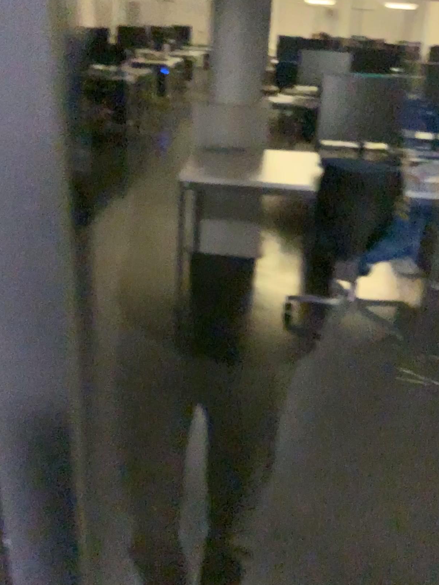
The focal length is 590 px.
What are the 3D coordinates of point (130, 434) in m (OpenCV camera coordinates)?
(-0.33, 0.53, 2.18)

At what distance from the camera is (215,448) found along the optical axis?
1.91 meters

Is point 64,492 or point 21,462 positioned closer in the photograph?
point 21,462

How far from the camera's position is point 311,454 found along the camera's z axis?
218cm

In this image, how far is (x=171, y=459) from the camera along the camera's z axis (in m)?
1.40

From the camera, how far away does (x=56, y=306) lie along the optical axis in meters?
0.42

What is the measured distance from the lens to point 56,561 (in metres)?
0.46

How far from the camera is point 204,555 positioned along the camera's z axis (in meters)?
1.68

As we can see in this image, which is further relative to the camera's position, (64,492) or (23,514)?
(64,492)

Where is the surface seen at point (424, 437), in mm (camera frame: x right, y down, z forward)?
(794, 564, 2305)

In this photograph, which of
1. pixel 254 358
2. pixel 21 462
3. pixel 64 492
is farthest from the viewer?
pixel 254 358

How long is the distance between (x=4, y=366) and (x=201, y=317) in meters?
0.65

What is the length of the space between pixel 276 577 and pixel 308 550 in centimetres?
15

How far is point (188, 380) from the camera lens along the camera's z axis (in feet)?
3.51

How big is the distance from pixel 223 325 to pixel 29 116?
0.67 m

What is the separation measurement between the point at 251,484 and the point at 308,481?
978 mm

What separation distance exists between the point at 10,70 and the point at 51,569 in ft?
1.19

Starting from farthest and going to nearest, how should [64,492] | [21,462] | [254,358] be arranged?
[254,358] > [64,492] > [21,462]

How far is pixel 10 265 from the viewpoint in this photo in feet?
1.17

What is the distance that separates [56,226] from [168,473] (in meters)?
1.47

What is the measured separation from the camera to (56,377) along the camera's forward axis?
1.39ft

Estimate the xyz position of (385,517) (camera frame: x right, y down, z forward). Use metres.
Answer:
(0.53, 0.72, 1.91)
